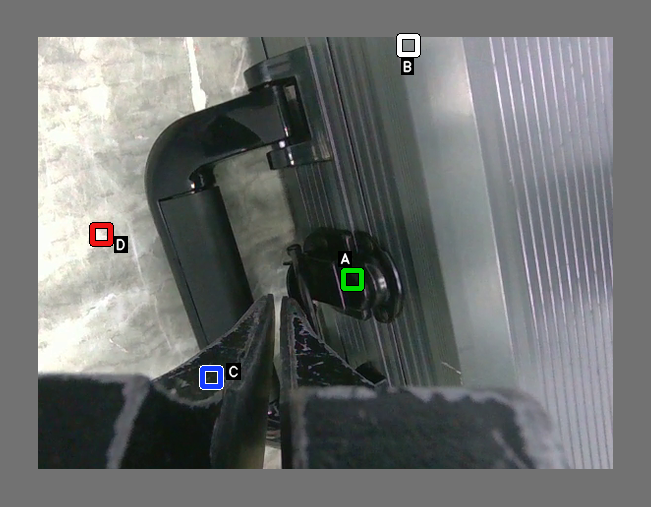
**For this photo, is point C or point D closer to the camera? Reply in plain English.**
The closer one is point C.

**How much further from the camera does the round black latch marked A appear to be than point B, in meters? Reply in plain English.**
Around 0.036 m deeper.

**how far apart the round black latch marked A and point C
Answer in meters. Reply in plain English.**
It comes to 0.071 m.

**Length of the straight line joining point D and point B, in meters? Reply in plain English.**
Best guess: 0.122 m.

